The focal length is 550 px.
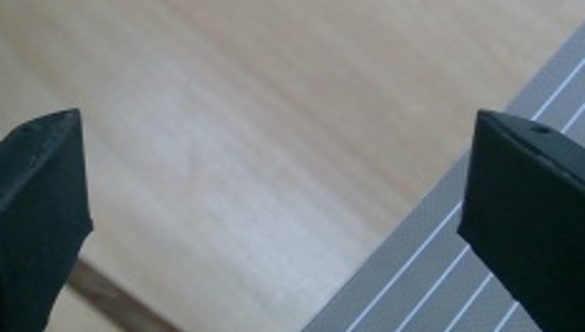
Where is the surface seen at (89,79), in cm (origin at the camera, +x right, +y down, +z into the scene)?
(-10.0, -4.2, 25.6)

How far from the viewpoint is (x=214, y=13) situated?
28.2 cm

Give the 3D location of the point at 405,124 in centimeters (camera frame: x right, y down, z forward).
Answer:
(5.1, -2.0, 25.9)

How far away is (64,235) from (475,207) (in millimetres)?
70

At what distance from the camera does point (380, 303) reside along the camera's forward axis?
0.219m

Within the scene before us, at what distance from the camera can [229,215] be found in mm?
230

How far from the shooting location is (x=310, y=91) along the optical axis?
263mm

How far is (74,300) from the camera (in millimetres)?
208

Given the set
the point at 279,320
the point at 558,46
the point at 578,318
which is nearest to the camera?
the point at 578,318

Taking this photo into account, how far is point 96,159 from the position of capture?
237mm

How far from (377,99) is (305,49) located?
0.147 ft

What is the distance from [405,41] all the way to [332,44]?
0.123ft

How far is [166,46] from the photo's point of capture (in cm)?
26.9

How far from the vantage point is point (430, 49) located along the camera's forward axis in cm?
28.1

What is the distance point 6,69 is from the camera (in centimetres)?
25.5

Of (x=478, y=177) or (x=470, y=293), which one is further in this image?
(x=470, y=293)

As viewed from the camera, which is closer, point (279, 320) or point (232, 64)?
point (279, 320)

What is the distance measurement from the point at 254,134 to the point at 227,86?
3.0cm

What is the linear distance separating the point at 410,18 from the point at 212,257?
6.41 inches

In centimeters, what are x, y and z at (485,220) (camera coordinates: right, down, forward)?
(3.2, 0.9, 9.9)

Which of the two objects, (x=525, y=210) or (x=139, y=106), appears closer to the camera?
(x=525, y=210)

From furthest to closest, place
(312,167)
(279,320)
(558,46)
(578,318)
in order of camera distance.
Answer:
(558,46) → (312,167) → (279,320) → (578,318)

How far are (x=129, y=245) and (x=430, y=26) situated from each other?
0.611 feet
